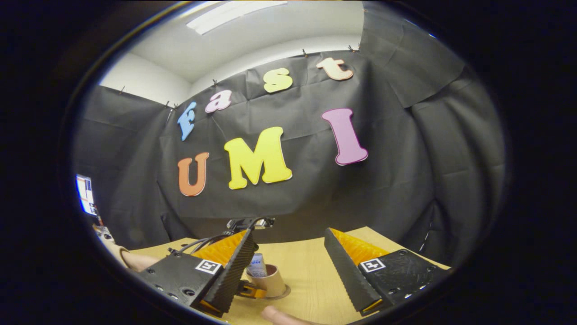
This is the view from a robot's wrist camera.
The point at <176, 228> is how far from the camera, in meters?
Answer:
0.76 m
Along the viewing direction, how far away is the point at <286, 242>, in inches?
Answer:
25 in
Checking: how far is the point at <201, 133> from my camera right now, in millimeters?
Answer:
909 mm
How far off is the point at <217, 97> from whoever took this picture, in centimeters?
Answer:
98 cm
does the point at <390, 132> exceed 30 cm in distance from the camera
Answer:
yep
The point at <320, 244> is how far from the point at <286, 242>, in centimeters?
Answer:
18 cm
